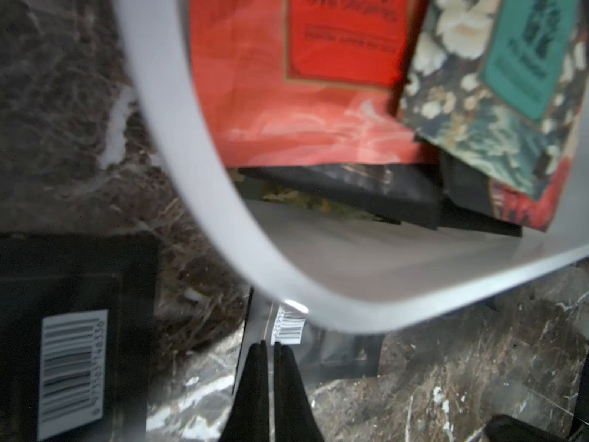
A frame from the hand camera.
Taking depth into account, the spot at (440, 415) and the spot at (375, 116) are twenty-four centimetres apart.
The picture puts the spot at (375, 58) at a depth of seven centimetres.
Along the camera's viewing axis, the spot at (568, 336) is thirty-eight centimetres out.
Measured from the camera, the closer of the spot at (440, 415) and the spot at (546, 117) is the spot at (546, 117).
The range from the camera to the spot at (375, 116) is seven centimetres.
The segment joining the spot at (360, 181) and the spot at (568, 336) has a length of fifty centimetres.
Of the spot at (249, 295) and the spot at (360, 181), the camera is farther from the spot at (249, 295).
The direct distance between the spot at (249, 295) and the spot at (375, 58) works out to nine centimetres.
